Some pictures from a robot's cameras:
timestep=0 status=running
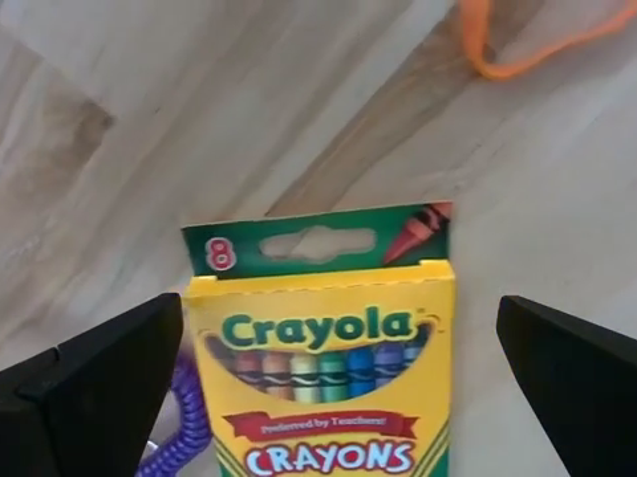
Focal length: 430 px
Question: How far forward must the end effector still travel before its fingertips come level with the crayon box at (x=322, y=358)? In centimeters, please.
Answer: The crayon box at (x=322, y=358): 0.5 cm.

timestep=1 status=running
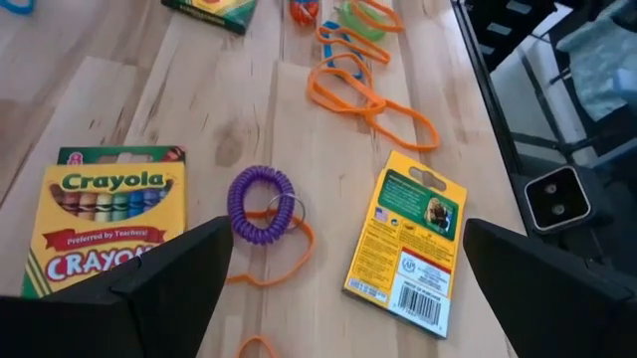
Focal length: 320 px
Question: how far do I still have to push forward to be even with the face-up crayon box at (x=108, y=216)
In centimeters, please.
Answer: Looks like 6.2 cm.

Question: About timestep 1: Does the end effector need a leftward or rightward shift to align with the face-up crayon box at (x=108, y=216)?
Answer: Going by the photo, left.

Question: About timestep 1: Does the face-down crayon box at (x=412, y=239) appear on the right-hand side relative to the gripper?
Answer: yes

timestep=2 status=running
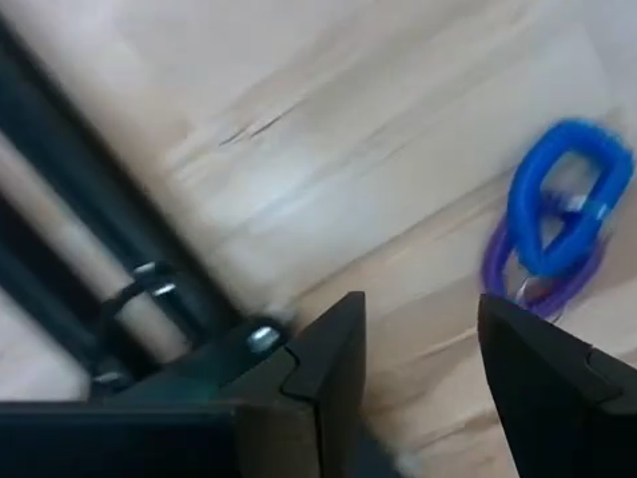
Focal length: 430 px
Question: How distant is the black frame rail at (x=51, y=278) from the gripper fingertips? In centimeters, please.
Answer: I'd put it at 16.6 cm.

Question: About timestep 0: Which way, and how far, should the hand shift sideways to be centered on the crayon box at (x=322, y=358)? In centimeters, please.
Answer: Around 0.3 cm left.

